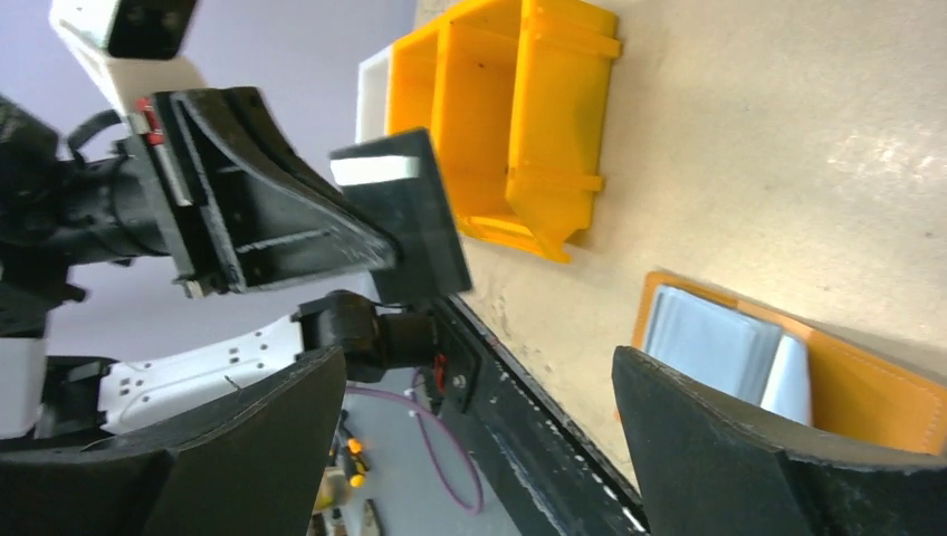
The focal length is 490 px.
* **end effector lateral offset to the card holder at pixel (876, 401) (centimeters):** 16.6 right
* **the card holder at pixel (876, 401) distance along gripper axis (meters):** 0.016
